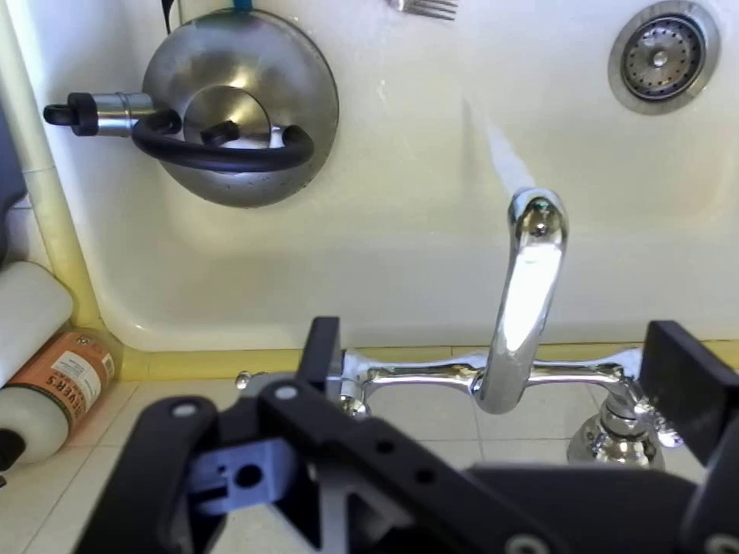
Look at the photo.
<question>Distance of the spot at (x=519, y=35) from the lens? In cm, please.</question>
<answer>58.1 cm</answer>
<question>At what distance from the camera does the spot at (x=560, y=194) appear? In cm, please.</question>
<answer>65.0 cm</answer>
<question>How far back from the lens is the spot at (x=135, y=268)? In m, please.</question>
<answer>0.589 m</answer>
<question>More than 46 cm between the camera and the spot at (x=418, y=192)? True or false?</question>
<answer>True</answer>
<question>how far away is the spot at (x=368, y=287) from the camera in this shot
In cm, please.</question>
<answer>61.5 cm</answer>
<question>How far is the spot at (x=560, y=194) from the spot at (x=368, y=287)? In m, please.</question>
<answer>0.250 m</answer>
